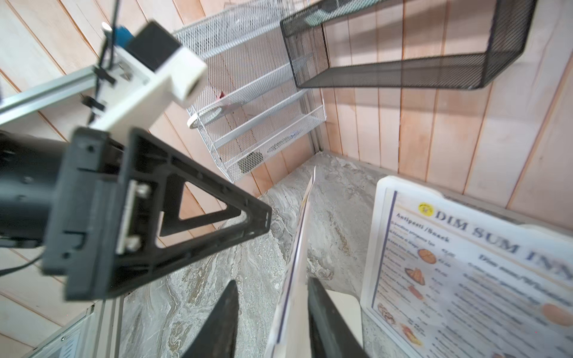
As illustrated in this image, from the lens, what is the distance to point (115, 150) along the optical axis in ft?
0.347

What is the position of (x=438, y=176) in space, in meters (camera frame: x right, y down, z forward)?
(0.378, 0.000, 0.459)

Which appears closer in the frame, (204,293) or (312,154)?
(204,293)

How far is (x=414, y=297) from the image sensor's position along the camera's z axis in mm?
236

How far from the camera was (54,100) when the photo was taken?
1.205 feet

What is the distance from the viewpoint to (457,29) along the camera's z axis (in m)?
0.318

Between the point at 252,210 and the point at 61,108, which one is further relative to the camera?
the point at 61,108

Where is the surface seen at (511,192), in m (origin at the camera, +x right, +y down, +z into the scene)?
(0.434, 0.027, 0.367)

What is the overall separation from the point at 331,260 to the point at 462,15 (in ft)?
1.432

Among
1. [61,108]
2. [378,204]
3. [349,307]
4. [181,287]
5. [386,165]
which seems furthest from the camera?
[386,165]

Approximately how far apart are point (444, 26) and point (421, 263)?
0.360m

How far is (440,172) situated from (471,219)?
14.09 inches

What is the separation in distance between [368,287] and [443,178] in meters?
0.325

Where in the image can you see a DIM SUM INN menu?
[296, 248]

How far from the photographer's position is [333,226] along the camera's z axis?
45.7 centimetres

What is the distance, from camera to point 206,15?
0.465 meters

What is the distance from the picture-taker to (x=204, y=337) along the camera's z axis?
0.063 meters

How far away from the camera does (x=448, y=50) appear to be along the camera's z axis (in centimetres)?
34.0
